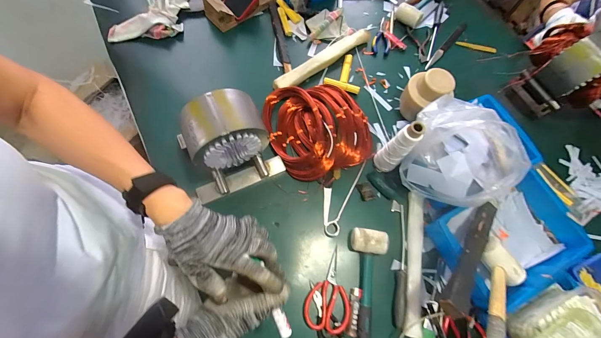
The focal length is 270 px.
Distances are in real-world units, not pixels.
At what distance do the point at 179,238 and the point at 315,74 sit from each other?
1.878 feet

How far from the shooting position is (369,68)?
0.789 meters

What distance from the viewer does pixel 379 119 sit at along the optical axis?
2.360ft

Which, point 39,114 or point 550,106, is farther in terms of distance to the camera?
point 550,106

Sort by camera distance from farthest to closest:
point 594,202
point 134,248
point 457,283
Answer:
point 594,202
point 457,283
point 134,248

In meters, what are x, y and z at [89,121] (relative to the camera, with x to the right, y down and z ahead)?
(-0.247, -0.056, 0.313)

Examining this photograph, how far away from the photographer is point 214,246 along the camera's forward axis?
0.317 metres

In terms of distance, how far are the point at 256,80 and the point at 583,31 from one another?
0.833 m

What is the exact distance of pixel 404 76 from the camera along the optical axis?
0.782m

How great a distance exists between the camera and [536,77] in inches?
28.41

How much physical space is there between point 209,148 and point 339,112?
330mm

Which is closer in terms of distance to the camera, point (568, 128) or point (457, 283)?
point (457, 283)

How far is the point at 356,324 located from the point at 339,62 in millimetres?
645

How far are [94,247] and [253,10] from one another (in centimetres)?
73.9

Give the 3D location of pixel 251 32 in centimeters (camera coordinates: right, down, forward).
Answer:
(-14.5, -40.1, 78.4)

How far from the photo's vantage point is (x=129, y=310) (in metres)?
0.362

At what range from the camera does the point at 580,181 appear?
2.240 feet

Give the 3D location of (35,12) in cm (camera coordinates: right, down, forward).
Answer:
(-128.9, -76.3, 129.9)

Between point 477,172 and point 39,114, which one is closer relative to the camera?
point 39,114

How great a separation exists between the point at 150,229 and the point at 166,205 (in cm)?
15.4

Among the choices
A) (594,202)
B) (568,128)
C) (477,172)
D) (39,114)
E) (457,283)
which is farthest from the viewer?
(568,128)

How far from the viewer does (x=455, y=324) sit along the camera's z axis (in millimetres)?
531

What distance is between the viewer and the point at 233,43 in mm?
778
